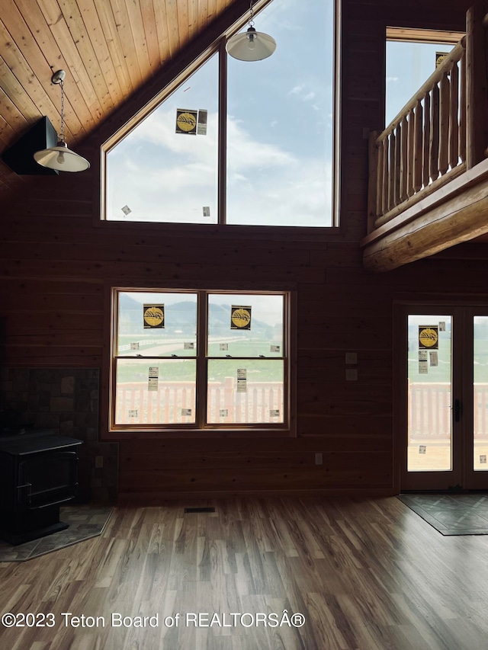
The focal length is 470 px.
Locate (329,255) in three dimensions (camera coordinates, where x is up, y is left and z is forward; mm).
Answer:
(730, -903, 4988)

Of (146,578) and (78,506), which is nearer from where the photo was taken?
(146,578)

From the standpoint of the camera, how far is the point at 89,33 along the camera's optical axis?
3598 mm

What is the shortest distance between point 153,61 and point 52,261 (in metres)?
2.20

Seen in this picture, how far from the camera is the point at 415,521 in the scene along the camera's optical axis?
4227 millimetres

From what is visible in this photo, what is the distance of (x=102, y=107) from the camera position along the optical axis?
458 cm

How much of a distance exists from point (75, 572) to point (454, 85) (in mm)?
4205

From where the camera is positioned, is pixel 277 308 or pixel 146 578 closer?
pixel 146 578

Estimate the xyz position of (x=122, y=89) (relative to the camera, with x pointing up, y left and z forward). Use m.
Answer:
(2.28, 1.18, 4.59)

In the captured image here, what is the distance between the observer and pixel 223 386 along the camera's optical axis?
494 cm

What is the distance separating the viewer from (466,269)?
5074mm

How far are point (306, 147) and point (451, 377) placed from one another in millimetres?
2928

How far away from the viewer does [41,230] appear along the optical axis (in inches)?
185

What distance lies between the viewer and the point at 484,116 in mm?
2881

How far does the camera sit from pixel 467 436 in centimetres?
509

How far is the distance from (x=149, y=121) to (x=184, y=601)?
4375mm

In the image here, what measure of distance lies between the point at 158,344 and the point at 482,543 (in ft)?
11.1

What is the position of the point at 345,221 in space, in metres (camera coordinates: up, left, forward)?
(1.10, -1.08, 5.02)

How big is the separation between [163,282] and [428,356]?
2.93 metres

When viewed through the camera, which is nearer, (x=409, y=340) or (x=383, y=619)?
(x=383, y=619)

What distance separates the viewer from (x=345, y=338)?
498cm
